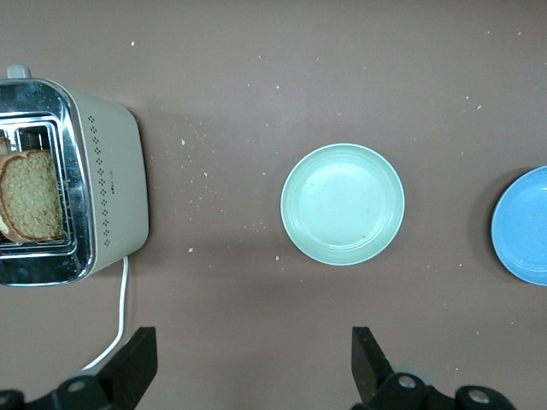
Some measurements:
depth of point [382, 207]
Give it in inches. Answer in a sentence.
It's 21.4in away.
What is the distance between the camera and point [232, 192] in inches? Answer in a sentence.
The depth is 22.0in.
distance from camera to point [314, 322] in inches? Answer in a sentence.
That's 23.0in.
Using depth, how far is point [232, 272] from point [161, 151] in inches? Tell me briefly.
About 9.4in apart.
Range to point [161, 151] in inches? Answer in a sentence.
Point [161, 151] sits about 21.9in away.
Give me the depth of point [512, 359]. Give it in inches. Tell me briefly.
Approximately 22.7in.
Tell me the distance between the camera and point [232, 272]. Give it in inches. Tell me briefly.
Close to 22.7in.
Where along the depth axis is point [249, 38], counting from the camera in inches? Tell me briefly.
Close to 20.7in.
